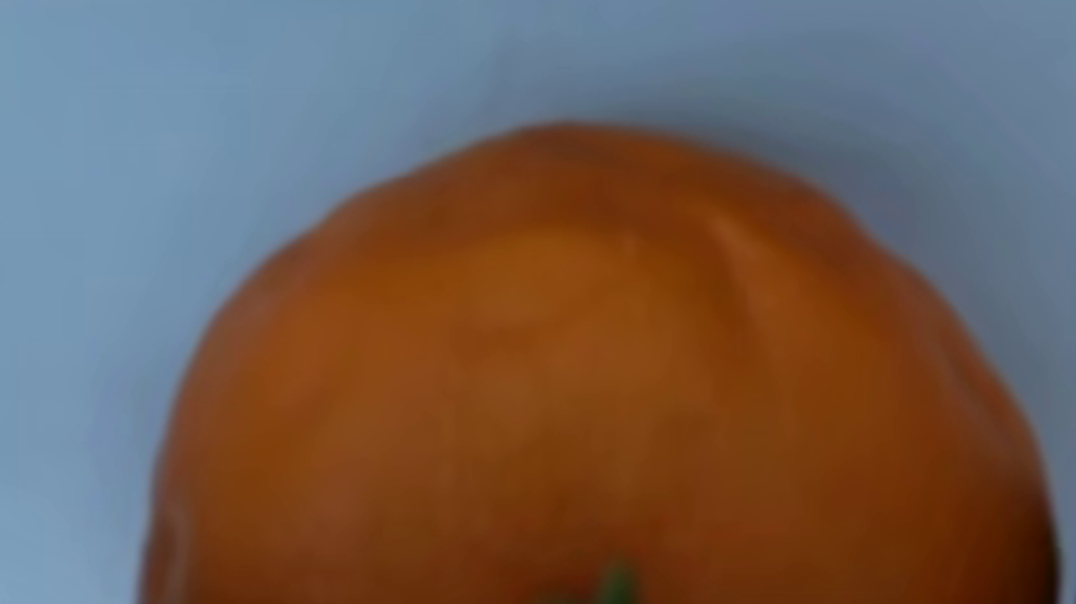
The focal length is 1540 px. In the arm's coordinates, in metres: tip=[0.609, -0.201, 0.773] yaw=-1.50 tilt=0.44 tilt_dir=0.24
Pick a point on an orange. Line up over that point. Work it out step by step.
Orange: pixel (597, 420)
Where the gripper would land: (470, 543)
Gap right in the picture: about 0.010 m
Gap up in the picture: about 0.010 m
Picture right, in the arm's axes = (cos(yaw), sin(yaw)) = (cos(-1.50), sin(-1.50)) = (0.071, -0.997)
Picture up, in the arm's axes = (-sin(yaw), cos(yaw)) = (0.997, 0.071)
Move = gap right * picture right + gap up * picture up = 0.010 * (0.071, -0.997) + 0.010 * (0.997, 0.071) = (0.011, -0.009) m
Target = tip + move = (0.609, -0.201) + (0.011, -0.009) = (0.620, -0.210) m
Length of the move = sqrt(0.011^2 + (-0.009)^2) = 0.014 m
Lined up before the move (within 0.02 m)? 0.014 < 0.02, so yes
